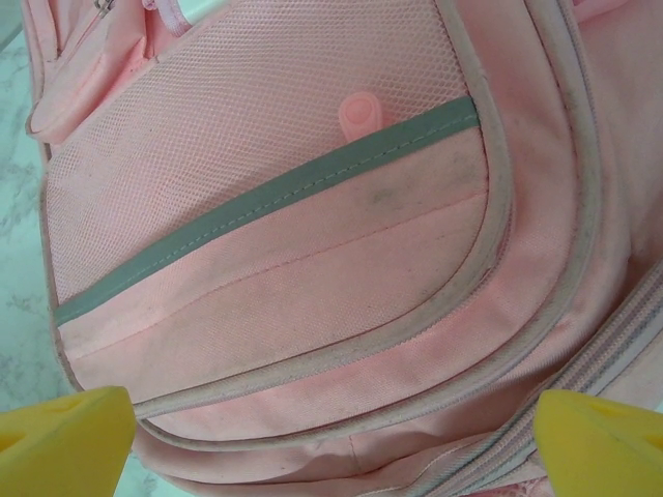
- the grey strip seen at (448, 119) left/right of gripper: Right
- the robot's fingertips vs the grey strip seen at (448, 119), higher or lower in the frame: Lower
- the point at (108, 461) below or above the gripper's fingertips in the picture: Below
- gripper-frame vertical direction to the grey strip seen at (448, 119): Up
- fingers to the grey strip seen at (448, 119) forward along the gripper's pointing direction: 5.2 cm
